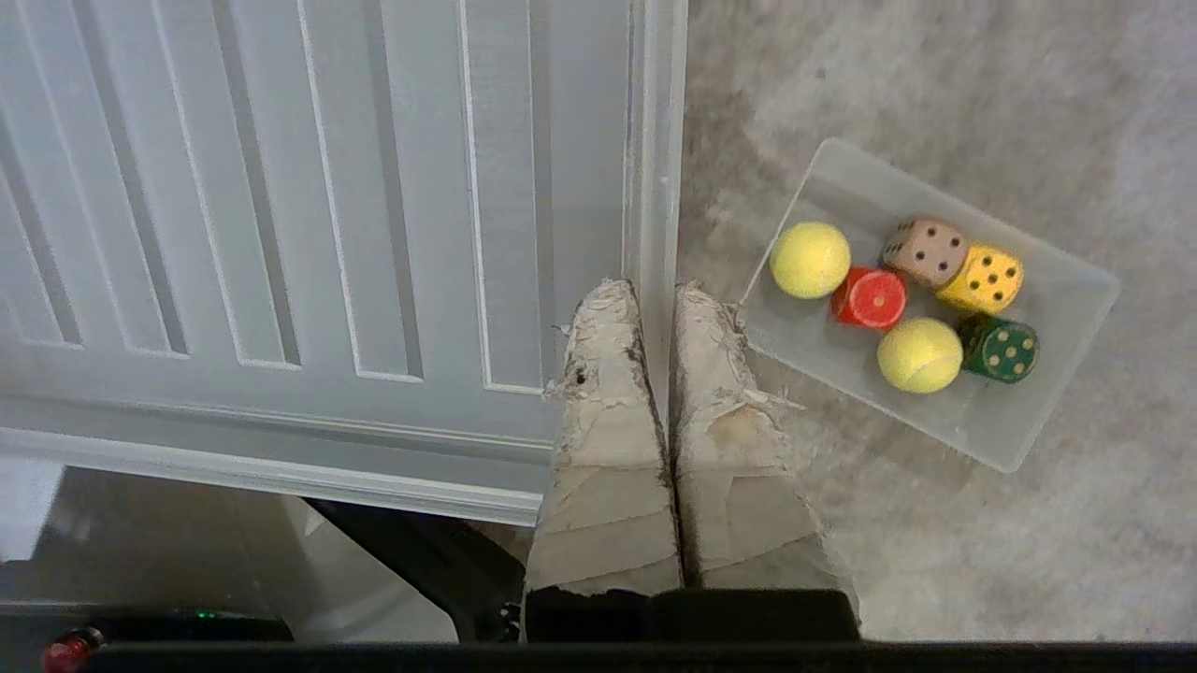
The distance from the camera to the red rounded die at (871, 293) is 50 cm.
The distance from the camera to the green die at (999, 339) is 50 cm.
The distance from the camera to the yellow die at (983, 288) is 50 cm.
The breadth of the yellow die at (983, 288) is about 5 cm.
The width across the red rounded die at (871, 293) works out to 6 cm.
